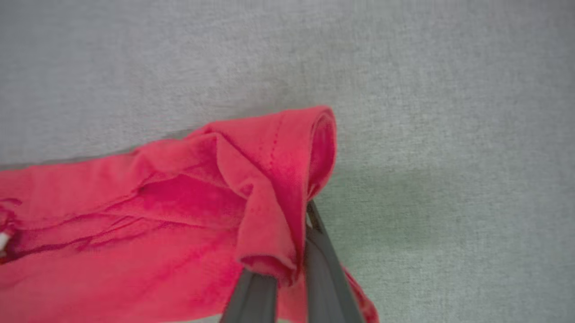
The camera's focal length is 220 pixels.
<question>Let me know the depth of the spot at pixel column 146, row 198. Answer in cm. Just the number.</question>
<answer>14.0</answer>
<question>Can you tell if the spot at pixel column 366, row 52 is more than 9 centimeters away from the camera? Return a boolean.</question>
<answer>True</answer>
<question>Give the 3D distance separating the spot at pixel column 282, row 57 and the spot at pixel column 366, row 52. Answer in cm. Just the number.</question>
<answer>5.7</answer>
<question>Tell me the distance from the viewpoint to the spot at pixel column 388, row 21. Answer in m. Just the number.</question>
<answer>0.149</answer>
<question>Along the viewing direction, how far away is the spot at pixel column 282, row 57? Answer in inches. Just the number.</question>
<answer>6.1</answer>
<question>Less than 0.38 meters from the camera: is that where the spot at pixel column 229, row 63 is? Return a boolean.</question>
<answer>True</answer>
